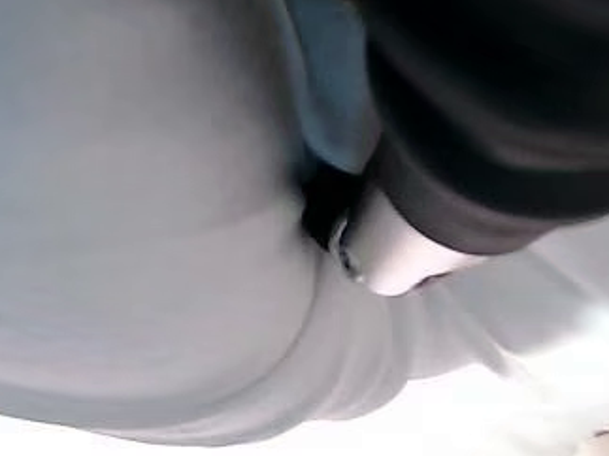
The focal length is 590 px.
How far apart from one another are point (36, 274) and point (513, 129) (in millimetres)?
77

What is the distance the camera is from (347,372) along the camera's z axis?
0.156 meters

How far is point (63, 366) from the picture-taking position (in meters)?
0.117

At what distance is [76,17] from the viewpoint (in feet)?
0.247

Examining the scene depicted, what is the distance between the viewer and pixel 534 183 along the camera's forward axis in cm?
8.3

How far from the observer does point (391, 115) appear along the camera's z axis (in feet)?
0.261

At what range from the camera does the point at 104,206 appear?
9.2 cm

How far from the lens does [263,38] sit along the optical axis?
0.094m

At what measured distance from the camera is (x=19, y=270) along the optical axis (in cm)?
9.6

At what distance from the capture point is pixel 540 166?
0.081 metres

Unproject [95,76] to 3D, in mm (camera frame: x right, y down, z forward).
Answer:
(-29, -21, 81)

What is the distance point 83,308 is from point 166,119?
4.2 centimetres

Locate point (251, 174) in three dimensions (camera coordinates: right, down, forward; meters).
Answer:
(-0.009, -0.009, 0.101)

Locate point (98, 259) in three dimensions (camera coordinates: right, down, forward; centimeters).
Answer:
(-3.6, 0.5, 9.8)

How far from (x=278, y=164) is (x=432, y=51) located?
0.040m

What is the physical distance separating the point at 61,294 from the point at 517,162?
0.077 m

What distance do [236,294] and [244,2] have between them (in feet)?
0.177
